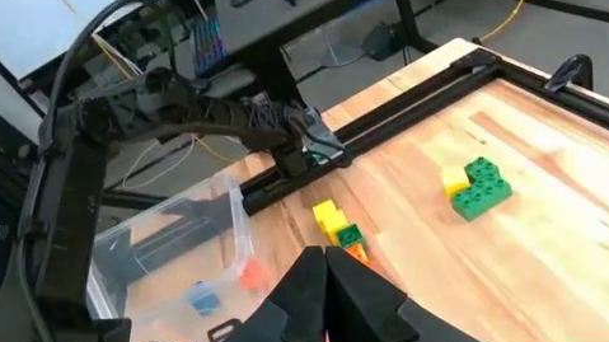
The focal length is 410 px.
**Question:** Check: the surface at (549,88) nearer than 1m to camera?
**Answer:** Yes.

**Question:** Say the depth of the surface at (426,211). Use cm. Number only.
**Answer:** 55.2

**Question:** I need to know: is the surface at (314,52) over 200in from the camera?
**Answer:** No.

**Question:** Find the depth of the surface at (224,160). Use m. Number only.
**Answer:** 2.608

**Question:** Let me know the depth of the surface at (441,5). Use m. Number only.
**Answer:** 3.011

